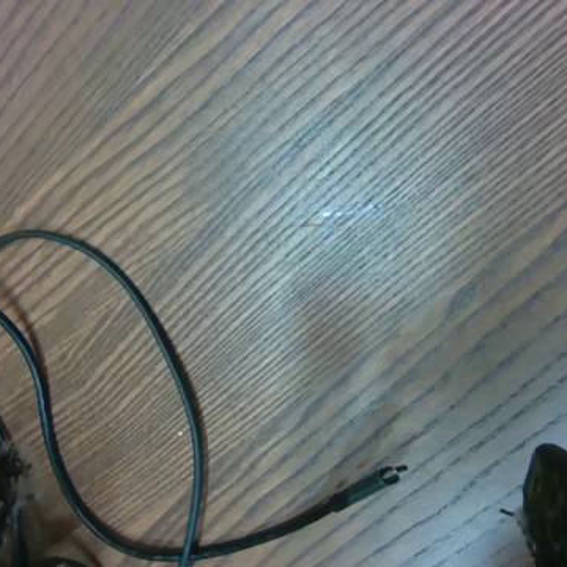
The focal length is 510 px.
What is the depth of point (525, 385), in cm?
20.8
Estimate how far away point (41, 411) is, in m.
0.266
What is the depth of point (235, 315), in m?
0.237
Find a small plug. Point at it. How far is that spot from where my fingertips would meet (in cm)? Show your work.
Where the fingertips would meet: pixel (277, 468), depth ≈ 9.5 cm
Small plug: pixel (383, 478), depth ≈ 22.0 cm
Ahead = object depth − fingertip depth = 22.0 − 9.5 = 12.5 cm
Right of the fingertips ≈ 4.5 cm
Down from the fingertips ≈ 5.0 cm
Total distance = √(ahead² + right² + down²) = √(12.5² + 4.5² + 5.0²) = 14.2 cm
